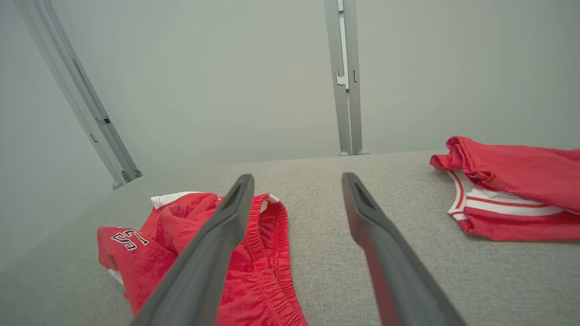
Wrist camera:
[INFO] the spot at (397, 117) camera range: 68.2 centimeters
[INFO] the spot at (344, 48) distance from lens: 63.0 centimeters
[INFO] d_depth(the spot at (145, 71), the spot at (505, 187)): 57.6 centimeters
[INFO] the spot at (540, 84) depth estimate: 55.2 centimeters
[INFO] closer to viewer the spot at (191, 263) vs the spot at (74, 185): the spot at (191, 263)
